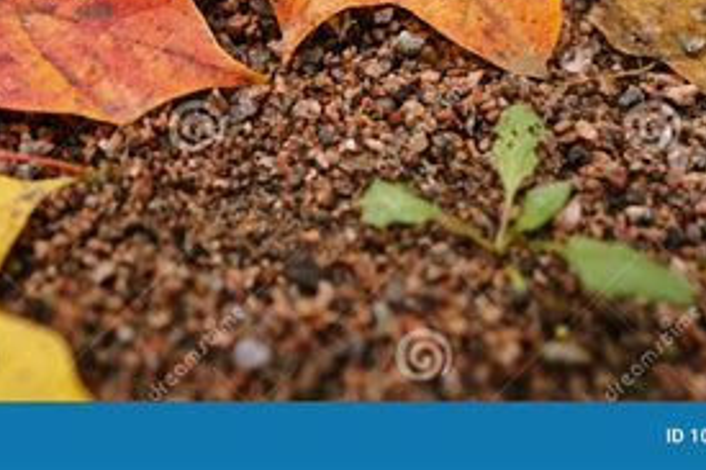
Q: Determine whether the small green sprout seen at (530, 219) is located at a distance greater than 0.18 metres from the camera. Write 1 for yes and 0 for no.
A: 1
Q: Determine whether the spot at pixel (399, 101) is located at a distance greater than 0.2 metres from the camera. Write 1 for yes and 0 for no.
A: 1
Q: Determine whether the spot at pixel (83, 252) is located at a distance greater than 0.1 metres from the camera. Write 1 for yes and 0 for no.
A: 1
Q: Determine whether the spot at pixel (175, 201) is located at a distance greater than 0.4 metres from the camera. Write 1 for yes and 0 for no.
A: 0
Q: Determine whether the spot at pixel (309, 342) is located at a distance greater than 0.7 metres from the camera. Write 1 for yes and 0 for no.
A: 0
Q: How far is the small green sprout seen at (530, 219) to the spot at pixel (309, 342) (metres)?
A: 0.045 metres
